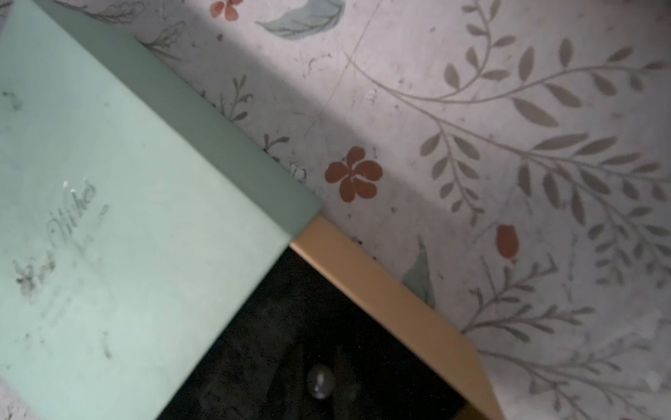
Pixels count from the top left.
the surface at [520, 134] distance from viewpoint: 9.5 centimeters
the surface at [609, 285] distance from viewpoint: 9.8 centimeters
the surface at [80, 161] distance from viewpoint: 8.6 centimeters
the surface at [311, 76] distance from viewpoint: 10.2 centimeters
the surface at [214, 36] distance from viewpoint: 10.5 centimeters
